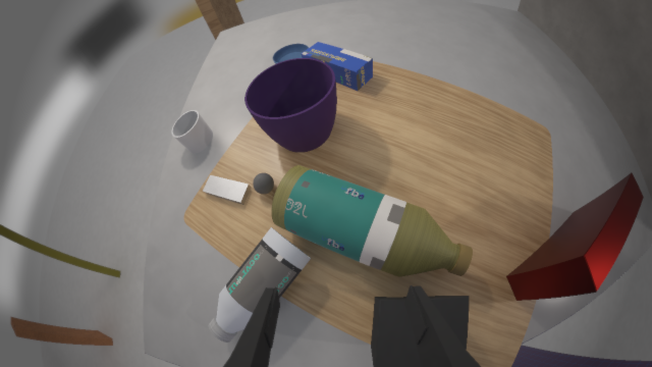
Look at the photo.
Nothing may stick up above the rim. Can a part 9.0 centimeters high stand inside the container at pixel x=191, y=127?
No.
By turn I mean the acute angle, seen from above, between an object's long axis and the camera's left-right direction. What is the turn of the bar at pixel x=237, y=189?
16°.
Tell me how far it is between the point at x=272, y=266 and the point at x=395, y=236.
11.3 centimeters.
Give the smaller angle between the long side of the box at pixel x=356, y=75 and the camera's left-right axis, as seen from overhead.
40°.
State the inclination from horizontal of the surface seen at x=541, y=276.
90°.
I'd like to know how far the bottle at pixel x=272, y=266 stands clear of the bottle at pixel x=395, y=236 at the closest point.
0.5 centimeters.
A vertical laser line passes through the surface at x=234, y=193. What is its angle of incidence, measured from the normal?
0°.
